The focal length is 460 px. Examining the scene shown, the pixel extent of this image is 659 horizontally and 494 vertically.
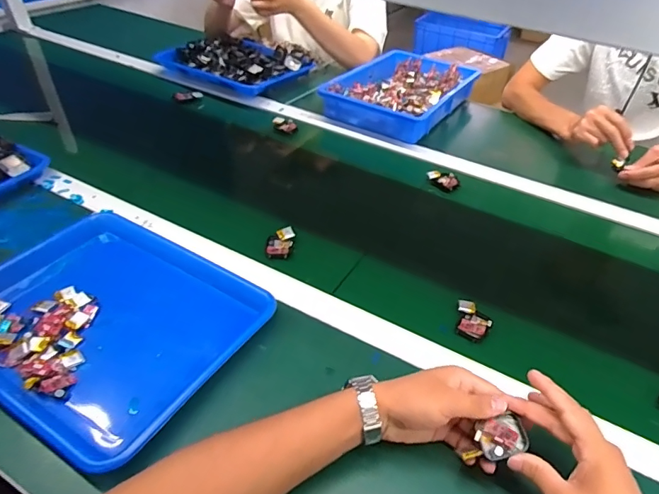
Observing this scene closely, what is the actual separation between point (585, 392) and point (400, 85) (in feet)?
2.46

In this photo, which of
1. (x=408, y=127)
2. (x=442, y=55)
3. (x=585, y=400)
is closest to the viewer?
(x=585, y=400)

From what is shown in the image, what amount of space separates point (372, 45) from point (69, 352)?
92.7cm

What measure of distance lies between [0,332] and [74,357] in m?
0.10

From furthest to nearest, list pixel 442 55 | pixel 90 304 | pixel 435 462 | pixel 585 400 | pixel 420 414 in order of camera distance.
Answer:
pixel 442 55 → pixel 90 304 → pixel 585 400 → pixel 435 462 → pixel 420 414

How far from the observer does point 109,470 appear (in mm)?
432

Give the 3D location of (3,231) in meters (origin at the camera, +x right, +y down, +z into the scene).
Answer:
(-0.459, -0.022, 0.706)

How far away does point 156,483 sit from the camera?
0.36m

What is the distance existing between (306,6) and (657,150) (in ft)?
2.56

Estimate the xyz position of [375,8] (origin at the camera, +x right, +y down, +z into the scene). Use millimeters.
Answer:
(119, -595, 1133)

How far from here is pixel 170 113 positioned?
1821 mm

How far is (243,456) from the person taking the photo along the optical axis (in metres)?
0.38

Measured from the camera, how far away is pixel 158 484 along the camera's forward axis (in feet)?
1.18

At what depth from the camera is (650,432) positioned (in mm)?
464

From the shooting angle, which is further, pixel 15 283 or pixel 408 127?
pixel 408 127

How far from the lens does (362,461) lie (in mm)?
438

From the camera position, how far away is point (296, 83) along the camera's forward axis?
110.4cm

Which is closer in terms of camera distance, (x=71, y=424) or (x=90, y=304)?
(x=71, y=424)

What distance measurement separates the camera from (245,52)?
3.763ft

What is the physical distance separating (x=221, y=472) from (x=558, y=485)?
0.27 m

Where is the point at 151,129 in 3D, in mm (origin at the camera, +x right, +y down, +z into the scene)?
(-656, -443, 1803)

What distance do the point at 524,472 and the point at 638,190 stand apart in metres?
0.66

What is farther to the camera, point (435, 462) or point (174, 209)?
point (174, 209)
